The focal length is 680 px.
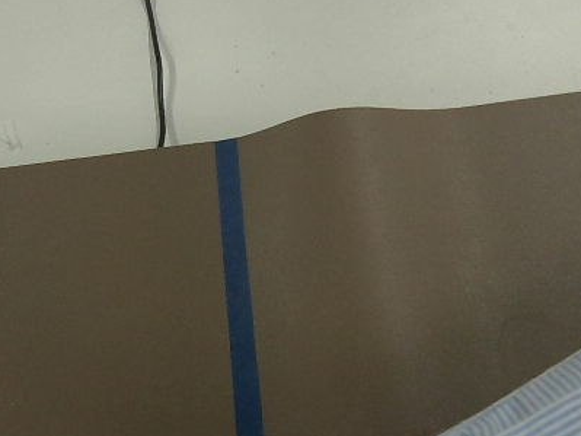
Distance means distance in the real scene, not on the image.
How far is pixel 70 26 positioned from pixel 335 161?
0.282m

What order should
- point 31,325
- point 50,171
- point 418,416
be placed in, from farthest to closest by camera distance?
point 50,171
point 31,325
point 418,416

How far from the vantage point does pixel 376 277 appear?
268mm

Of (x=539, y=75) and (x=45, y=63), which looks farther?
(x=45, y=63)

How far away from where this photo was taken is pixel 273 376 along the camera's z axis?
0.253m

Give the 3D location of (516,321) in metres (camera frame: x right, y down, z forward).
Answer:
(0.085, 0.039, 0.258)

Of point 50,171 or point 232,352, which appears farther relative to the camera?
point 50,171

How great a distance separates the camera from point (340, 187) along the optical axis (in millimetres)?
286

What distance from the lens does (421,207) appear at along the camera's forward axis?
0.920 ft

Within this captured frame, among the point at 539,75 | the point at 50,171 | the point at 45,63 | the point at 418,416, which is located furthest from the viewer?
the point at 45,63

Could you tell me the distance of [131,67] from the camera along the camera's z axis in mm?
460

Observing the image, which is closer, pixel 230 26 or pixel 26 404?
pixel 26 404

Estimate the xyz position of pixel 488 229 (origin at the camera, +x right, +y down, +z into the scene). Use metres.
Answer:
(0.079, 0.005, 0.275)

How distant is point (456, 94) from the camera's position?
43.4 cm

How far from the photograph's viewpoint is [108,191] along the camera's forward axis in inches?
11.54

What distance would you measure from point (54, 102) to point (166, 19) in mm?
98

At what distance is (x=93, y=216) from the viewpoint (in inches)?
11.35

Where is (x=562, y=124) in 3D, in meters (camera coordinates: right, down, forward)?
(0.116, -0.040, 0.294)

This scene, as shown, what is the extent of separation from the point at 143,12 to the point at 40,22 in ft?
0.248

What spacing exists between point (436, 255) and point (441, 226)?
0.043 ft

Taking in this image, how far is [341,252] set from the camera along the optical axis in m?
0.274

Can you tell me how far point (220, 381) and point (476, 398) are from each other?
9.4 cm

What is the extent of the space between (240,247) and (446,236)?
3.27 inches
